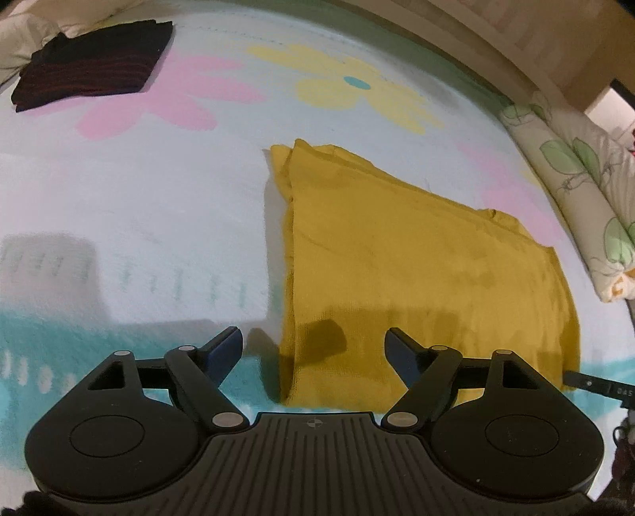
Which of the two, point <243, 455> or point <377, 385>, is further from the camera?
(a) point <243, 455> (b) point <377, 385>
b
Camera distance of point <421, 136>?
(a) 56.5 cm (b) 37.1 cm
b
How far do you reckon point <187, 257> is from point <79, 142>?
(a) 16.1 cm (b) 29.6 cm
a
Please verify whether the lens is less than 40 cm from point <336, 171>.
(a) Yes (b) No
a
